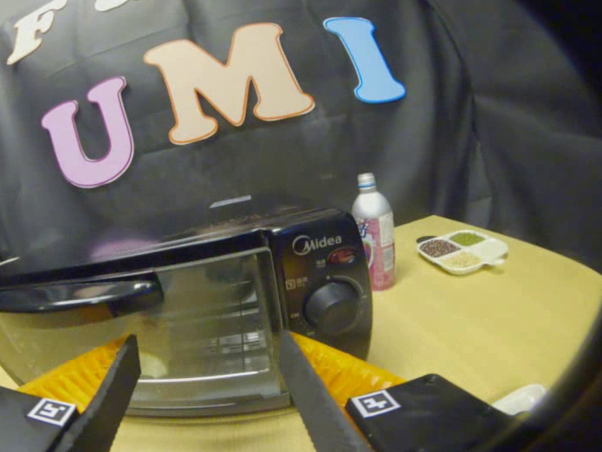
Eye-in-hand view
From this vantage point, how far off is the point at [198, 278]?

14.7 cm

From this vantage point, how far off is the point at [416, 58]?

64.8 cm

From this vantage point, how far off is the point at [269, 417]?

21.3 cm

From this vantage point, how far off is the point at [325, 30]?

57.5 cm

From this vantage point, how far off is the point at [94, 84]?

50.6 cm

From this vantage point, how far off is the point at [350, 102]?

63.8 cm

